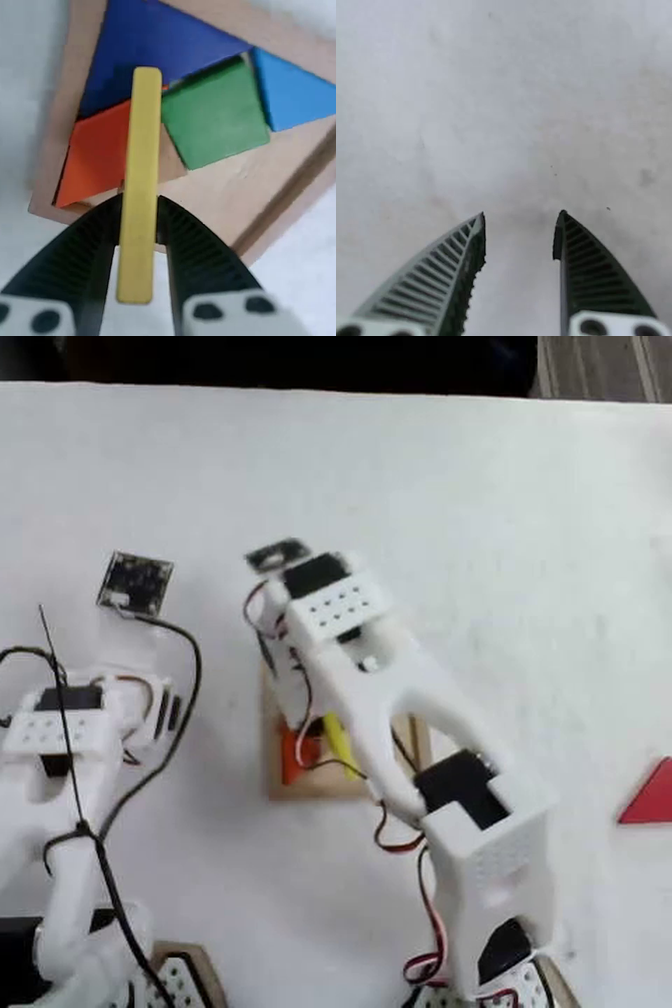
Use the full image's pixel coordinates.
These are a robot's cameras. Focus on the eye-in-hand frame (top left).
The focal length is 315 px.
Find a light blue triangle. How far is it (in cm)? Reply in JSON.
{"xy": [294, 91], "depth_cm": 11.4}
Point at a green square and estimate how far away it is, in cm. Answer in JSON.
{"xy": [213, 119], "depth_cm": 11.8}
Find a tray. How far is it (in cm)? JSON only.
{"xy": [252, 189], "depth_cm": 14.8}
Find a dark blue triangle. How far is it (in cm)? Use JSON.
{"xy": [154, 49], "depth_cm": 10.6}
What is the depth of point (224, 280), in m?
0.086
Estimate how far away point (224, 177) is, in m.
0.144
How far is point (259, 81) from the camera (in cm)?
11.5
